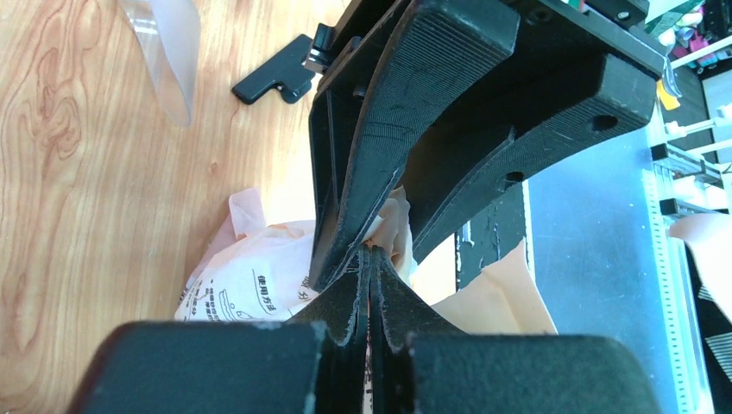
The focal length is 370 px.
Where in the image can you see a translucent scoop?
[164,52]

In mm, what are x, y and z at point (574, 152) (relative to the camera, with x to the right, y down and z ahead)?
(60, -17, 110)

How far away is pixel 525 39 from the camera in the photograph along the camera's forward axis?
0.091m

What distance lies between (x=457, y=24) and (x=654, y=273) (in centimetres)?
74.8

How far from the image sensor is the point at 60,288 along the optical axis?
243 millimetres

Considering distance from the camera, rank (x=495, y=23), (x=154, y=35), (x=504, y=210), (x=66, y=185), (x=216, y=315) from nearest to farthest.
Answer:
(x=495, y=23)
(x=216, y=315)
(x=66, y=185)
(x=154, y=35)
(x=504, y=210)

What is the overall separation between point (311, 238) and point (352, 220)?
0.057 meters

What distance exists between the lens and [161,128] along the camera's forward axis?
29.2 cm

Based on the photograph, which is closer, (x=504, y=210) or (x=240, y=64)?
(x=240, y=64)

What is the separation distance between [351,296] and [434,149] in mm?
73

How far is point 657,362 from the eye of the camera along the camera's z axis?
589mm

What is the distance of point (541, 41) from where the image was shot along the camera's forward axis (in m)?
0.091

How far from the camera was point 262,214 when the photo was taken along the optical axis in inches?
12.56

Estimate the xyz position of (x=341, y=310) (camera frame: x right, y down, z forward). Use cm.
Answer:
(-0.7, 2.3, 8.7)

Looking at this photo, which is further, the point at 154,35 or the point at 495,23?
the point at 154,35

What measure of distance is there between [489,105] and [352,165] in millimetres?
50

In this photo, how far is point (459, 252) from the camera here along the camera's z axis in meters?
0.424

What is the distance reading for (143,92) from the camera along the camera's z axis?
11.43 inches
